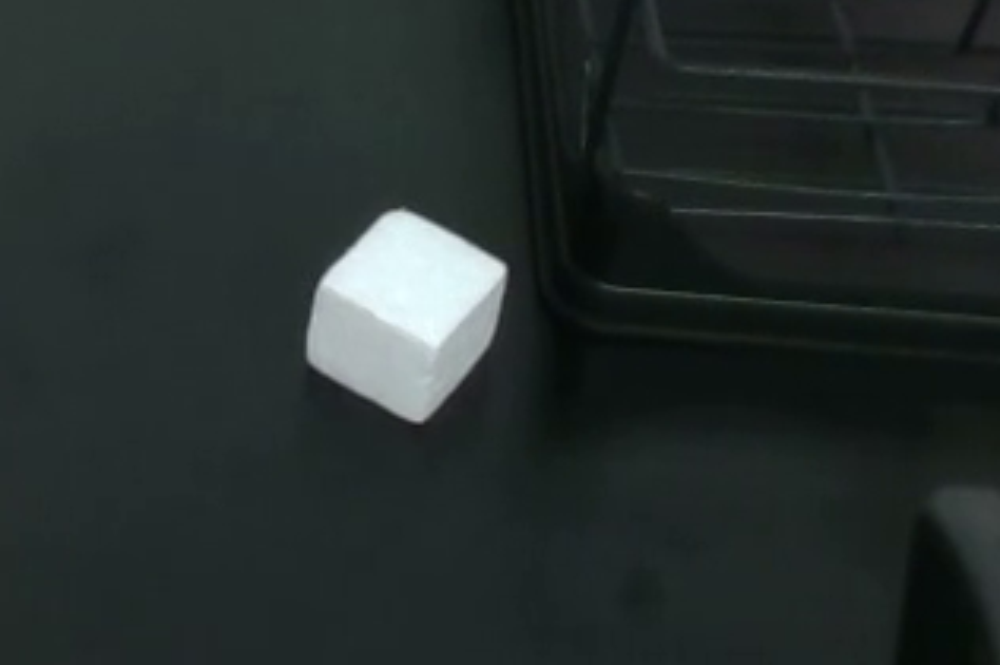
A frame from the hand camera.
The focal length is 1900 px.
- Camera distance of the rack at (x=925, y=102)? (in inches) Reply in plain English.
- The distance between the lens and the rack at (x=925, y=102) is 23.0 inches.
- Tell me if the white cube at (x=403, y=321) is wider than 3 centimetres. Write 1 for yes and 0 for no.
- 1
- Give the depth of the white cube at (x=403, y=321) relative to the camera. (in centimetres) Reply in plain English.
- From where the picture was taken, the white cube at (x=403, y=321) is about 47.8 centimetres away.
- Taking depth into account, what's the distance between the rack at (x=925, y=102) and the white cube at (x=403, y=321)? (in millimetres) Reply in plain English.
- distance from the rack at (x=925, y=102) to the white cube at (x=403, y=321) is roughly 204 millimetres
